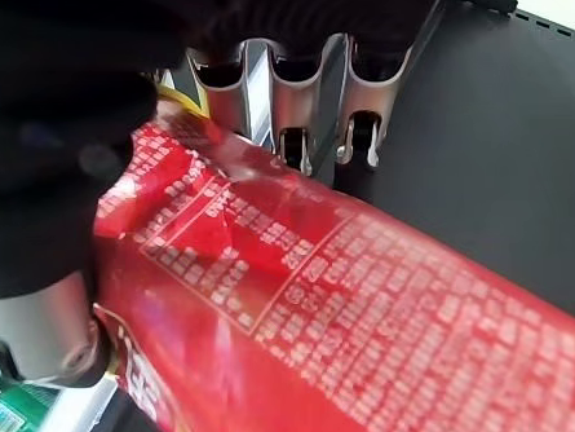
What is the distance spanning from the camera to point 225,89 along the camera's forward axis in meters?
0.115

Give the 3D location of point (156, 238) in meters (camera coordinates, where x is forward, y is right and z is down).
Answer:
(0.089, -0.029, 0.005)

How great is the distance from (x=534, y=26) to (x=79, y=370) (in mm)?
516

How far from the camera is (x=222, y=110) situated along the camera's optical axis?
0.120 metres

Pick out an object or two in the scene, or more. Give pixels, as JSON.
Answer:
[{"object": "red can", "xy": [385, 314]}]

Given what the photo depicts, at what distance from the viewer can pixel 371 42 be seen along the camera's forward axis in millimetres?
89

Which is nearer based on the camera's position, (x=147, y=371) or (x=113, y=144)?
(x=113, y=144)

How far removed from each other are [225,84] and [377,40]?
0.148 feet

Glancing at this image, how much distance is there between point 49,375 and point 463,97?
432 mm

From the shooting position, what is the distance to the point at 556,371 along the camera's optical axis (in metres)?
0.074

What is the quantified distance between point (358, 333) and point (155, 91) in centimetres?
5.4

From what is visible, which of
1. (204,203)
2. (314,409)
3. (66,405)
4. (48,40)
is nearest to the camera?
(48,40)

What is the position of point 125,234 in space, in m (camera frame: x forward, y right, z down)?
(0.091, -0.037, 0.004)

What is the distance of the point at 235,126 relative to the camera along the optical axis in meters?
0.127

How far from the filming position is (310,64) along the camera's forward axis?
0.113 metres

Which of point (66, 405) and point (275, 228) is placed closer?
point (275, 228)

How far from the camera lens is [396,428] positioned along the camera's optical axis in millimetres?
69

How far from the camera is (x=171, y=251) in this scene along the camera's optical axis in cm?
8.7
